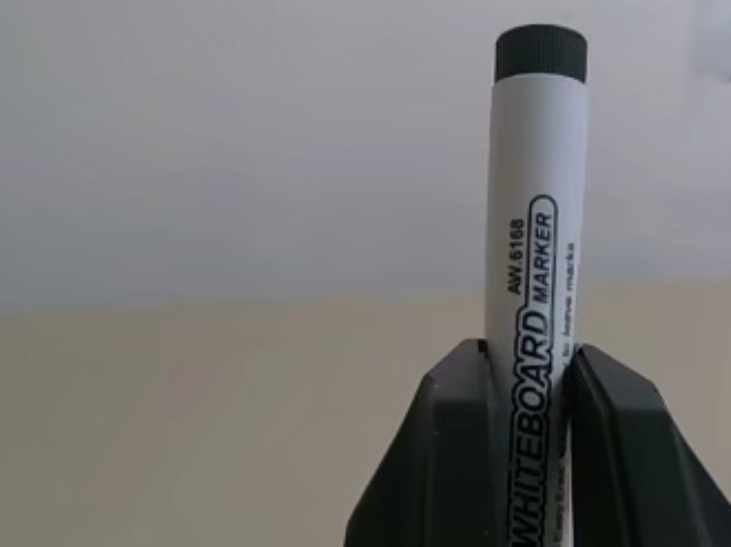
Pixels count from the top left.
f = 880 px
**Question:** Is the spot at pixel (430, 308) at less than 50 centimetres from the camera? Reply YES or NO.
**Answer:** NO

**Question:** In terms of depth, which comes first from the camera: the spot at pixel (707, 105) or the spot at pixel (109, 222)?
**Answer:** The spot at pixel (109, 222)

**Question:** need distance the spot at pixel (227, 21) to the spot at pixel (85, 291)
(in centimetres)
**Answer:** 35.3 centimetres

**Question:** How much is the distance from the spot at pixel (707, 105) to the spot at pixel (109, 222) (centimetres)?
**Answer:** 85.7 centimetres

